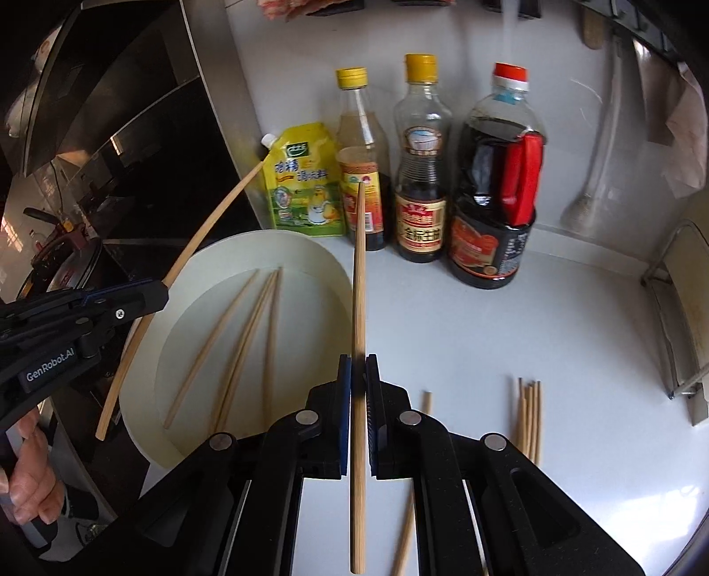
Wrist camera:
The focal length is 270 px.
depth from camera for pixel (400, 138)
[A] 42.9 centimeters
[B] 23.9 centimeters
B
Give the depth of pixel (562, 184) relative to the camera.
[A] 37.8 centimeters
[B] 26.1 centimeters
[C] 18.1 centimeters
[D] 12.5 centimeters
B
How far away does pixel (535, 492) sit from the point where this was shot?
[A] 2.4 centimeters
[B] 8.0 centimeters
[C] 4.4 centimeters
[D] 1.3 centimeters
C
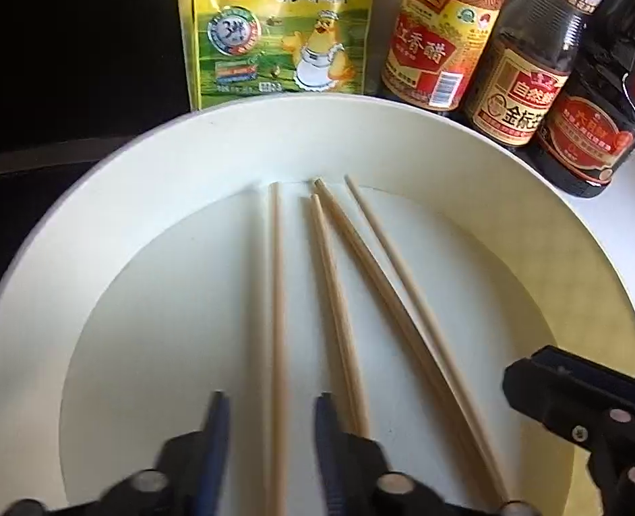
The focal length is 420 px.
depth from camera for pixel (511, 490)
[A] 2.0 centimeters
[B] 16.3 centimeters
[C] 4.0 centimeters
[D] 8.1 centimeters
B
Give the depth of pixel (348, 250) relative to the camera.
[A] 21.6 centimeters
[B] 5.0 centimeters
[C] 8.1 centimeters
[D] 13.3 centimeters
A
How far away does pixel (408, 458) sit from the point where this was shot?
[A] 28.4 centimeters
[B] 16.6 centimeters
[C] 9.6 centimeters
B
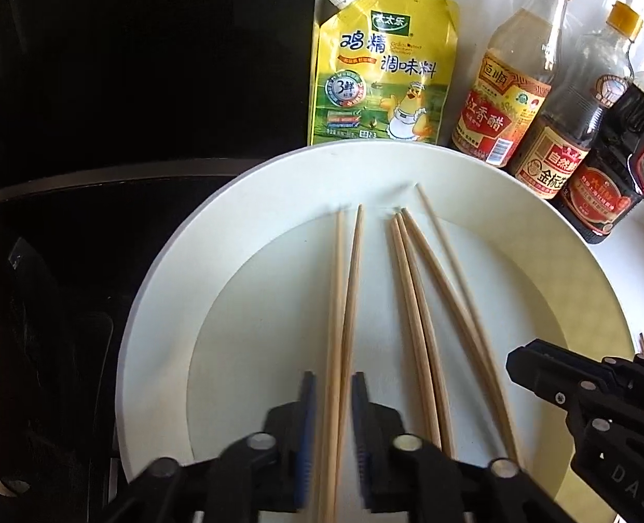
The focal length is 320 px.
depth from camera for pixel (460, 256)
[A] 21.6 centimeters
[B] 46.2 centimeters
A
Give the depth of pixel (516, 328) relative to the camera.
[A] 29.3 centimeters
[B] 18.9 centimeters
B
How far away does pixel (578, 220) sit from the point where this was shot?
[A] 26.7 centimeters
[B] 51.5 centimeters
A
